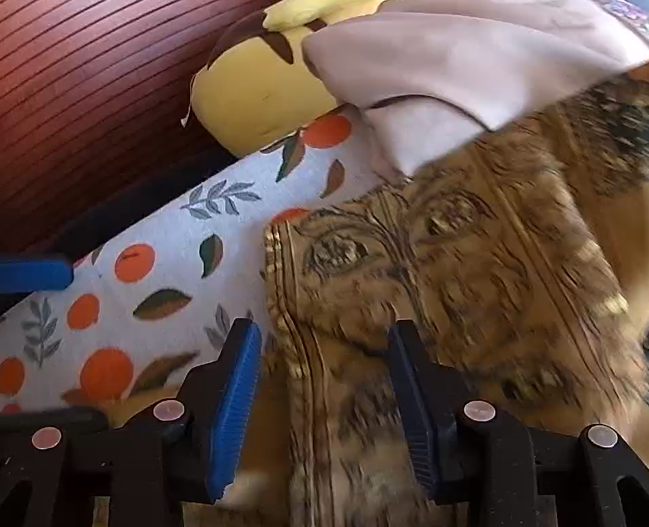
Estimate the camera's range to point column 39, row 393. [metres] About 0.143 m from the camera.
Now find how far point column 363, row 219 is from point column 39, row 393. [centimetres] 15.2 cm
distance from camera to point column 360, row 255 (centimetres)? That's 15.3 cm.
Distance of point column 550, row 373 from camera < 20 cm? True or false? True
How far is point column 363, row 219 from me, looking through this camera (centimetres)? I'd say 16.2 cm.
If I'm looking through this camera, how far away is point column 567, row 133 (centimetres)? Somewhere near 14.6 cm.
